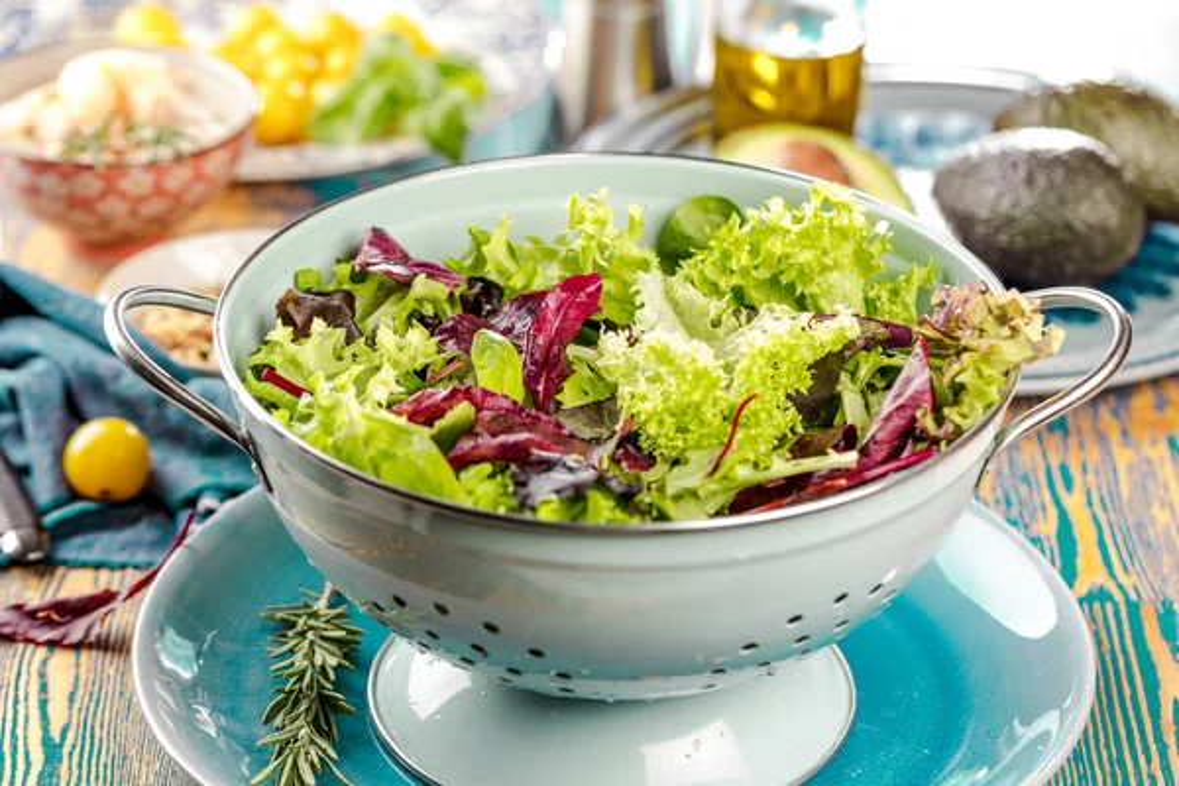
**How far away does the yellow cherry tomato seen at (107, 460) sit from the point where this was shot? No need to be exact.**
77 cm

**How much farther from the camera is the halved avocado seen at (814, 158) than the green lettuce leaf seen at (564, 256)? No need to be exact.**
24 cm

**Can you tell how much farther the camera is from the white plate seen at (185, 262) than from the spot at pixel (437, 234)? No need to be exact.**
22 cm

**Is the metal colander nearer than 80 cm to the camera or not?**
yes

